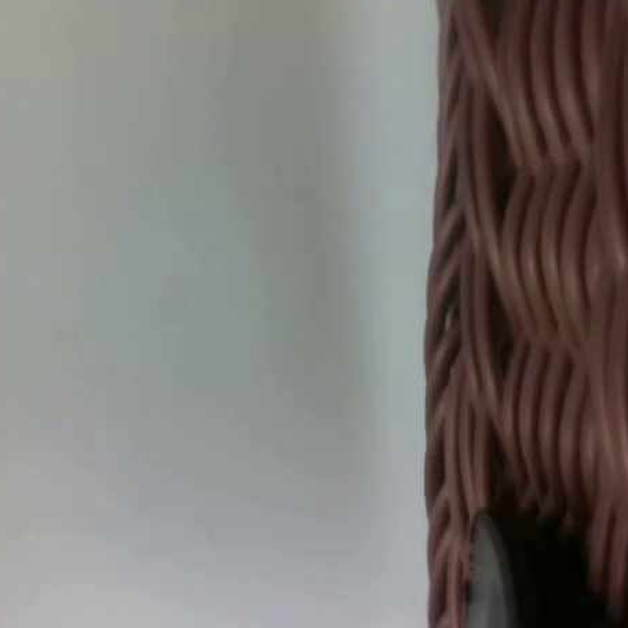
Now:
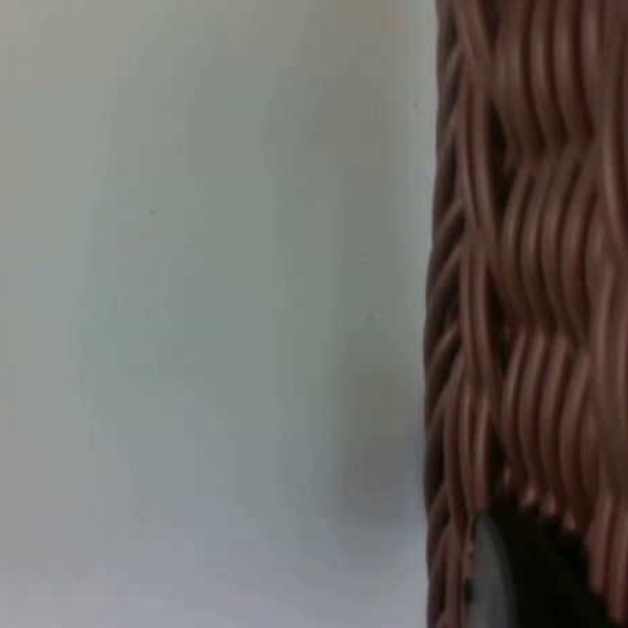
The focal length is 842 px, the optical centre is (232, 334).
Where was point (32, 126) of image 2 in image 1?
out of view
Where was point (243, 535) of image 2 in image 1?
out of view
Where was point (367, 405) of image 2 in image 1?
out of view
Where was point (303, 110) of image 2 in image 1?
out of view
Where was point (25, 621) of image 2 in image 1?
out of view
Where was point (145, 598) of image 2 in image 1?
out of view
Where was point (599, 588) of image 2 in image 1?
on the gripper
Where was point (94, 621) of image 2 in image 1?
out of view
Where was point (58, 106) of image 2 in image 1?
out of view
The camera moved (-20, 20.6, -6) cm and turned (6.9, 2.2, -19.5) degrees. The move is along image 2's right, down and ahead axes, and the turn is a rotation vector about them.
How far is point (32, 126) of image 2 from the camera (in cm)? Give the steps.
In image 1: out of view, so can't triangulate
Depth by eye ~ 26.5 cm
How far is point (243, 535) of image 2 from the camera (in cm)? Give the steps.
In image 1: out of view, so can't triangulate
Depth by eye ~ 30.9 cm
